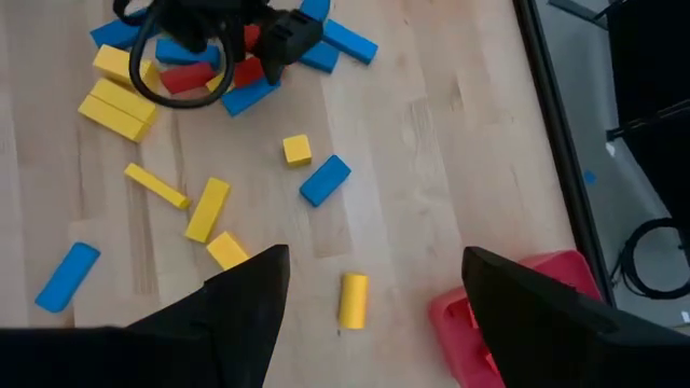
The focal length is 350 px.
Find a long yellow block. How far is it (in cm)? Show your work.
Location: (101, 112)
Opposite edges: (82, 102), (144, 135)
Size in the image = sqrt((144 - 82)^2 + (135 - 102)^2) = 70 px
Actual size: about 8.0 cm
Distance = focal length * actual size / size in the image = 350 * 8.0 / 70 = 40.0 cm
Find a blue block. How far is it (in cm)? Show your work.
Location: (54, 298)
Opposite edges: (56, 269), (79, 285)
Size in the image = sqrt((79 - 56)^2 + (285 - 269)^2) = 28 px
Actual size: about 3.1 cm
Distance = focal length * actual size / size in the image = 350 * 3.1 / 28 = 38.8 cm
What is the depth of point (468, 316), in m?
0.43
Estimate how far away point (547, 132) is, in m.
0.49
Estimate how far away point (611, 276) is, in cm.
134.7
